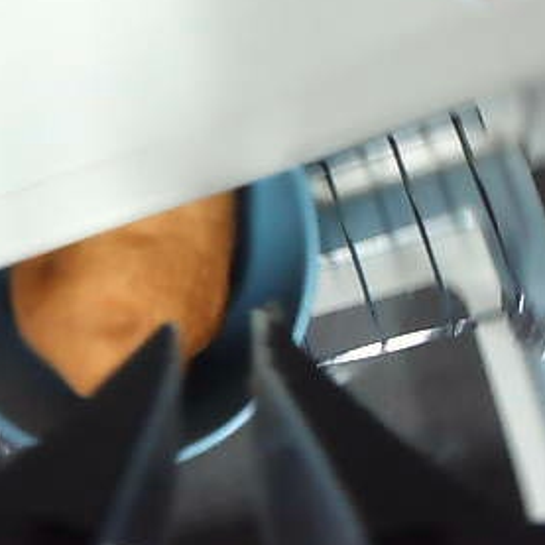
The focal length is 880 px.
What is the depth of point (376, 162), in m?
0.318
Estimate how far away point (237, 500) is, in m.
0.368
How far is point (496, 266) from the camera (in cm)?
34.1
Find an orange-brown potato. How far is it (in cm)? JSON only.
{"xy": [89, 298], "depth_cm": 25.6}
